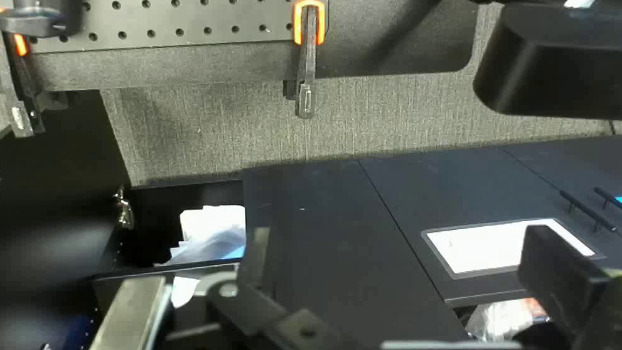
shallower of the cabinet door @ <23, 220> and pixel <332, 147>: The cabinet door @ <23, 220>
pixel <382, 323> vs pixel <370, 83> farther: Pixel <370, 83>
depth to pixel <554, 234>: 14.6 centimetres
range to pixel <376, 13>: 44.9 centimetres
